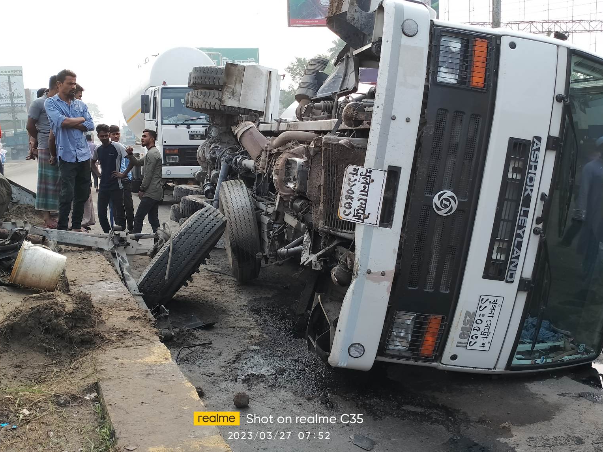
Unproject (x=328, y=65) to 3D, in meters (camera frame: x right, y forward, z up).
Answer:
(0.35, 7.28, 2.11)

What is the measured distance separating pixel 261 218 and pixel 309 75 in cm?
233

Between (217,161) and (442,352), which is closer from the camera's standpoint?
(442,352)

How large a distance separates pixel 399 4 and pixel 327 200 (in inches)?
43.1

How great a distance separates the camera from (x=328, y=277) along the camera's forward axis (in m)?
3.69

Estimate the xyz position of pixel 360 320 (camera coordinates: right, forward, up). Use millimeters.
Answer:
(305, 2902, -492)

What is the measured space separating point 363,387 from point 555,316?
3.93ft

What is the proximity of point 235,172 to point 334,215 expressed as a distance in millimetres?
3427

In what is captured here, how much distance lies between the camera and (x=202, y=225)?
4443 mm

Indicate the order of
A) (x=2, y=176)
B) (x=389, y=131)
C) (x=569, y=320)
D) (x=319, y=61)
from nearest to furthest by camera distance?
1. (x=389, y=131)
2. (x=569, y=320)
3. (x=2, y=176)
4. (x=319, y=61)

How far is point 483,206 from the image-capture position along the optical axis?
2897mm

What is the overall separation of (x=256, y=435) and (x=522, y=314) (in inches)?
62.0

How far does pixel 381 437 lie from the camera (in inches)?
112

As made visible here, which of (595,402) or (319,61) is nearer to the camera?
(595,402)

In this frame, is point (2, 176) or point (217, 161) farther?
point (217, 161)

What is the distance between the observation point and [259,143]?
518 cm

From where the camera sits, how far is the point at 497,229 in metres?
2.94

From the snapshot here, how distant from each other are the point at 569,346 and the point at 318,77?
14.3 ft

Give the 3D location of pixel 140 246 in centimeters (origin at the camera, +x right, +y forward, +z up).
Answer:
(-150, 508, -19)

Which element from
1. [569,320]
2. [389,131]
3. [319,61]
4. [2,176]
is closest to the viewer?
[389,131]

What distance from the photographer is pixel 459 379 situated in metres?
3.60

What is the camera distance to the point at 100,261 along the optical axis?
4740 millimetres

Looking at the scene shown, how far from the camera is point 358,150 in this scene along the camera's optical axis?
307 centimetres
